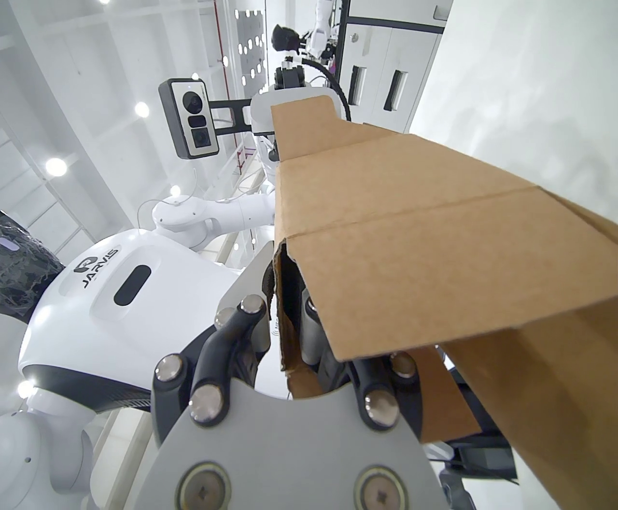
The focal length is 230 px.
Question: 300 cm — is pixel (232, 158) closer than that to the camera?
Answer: No

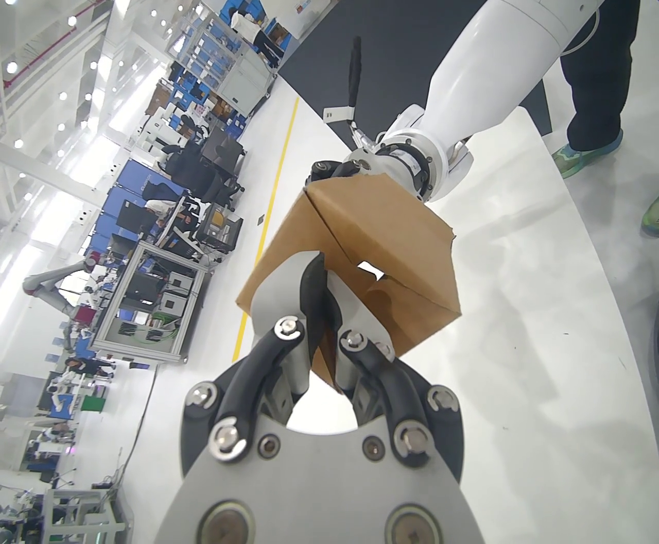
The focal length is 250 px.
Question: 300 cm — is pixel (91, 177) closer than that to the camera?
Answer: No

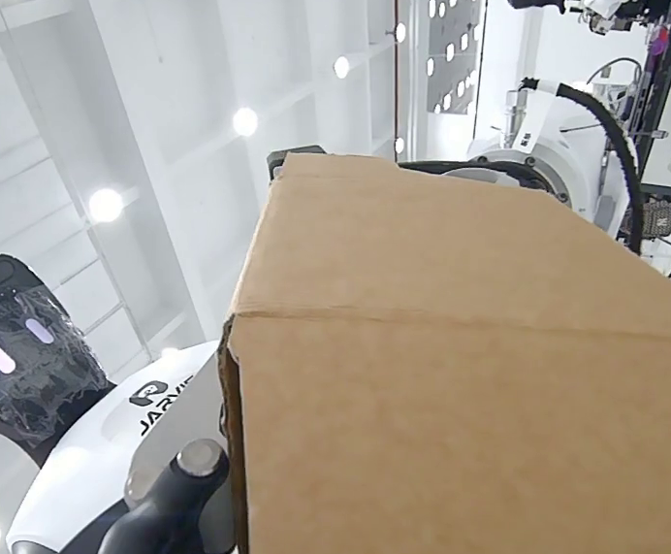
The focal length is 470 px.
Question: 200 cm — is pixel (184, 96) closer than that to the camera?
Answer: No

